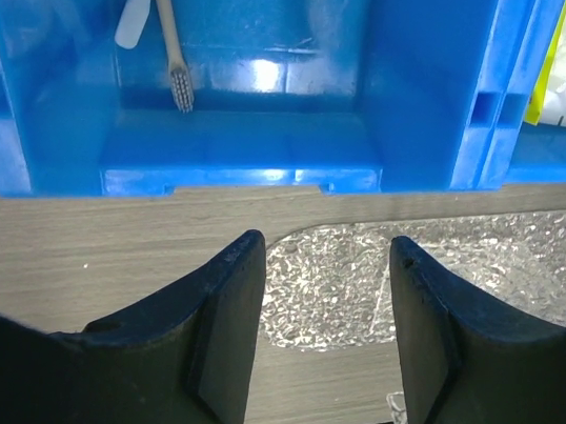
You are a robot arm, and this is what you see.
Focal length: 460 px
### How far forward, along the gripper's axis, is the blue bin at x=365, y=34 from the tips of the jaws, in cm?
about 13.1 cm

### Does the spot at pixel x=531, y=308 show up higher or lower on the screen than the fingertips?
lower

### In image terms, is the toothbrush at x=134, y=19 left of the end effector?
yep

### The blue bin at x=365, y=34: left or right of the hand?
right

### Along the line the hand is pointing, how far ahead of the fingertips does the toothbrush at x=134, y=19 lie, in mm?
about 97 mm

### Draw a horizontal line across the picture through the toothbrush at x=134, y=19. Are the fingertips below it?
yep

